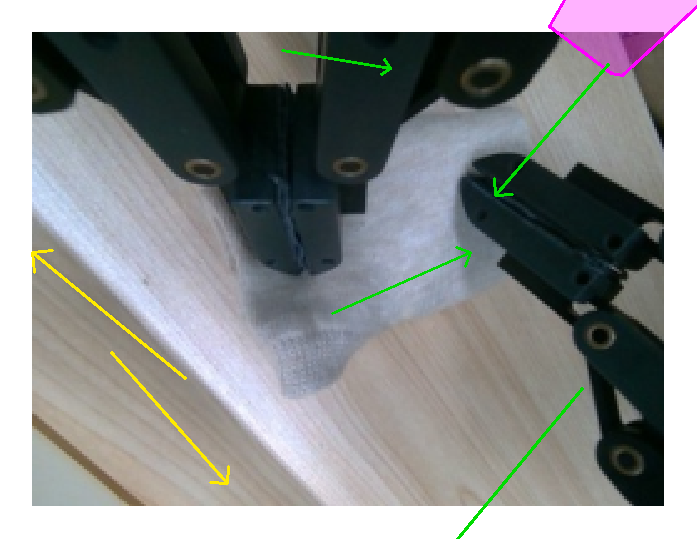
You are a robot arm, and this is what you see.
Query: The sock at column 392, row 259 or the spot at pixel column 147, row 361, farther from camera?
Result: Probably the spot at pixel column 147, row 361.
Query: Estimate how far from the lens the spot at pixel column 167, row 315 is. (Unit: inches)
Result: Maybe 5.1 inches.
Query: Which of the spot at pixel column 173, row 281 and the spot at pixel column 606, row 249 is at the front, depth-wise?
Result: That would be the spot at pixel column 606, row 249.
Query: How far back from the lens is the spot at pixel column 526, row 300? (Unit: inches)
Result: Its depth is about 5.9 inches.
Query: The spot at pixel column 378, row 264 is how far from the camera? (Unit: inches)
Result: Approximately 3.8 inches.
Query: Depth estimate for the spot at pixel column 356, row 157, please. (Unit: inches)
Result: Close to 2.2 inches.
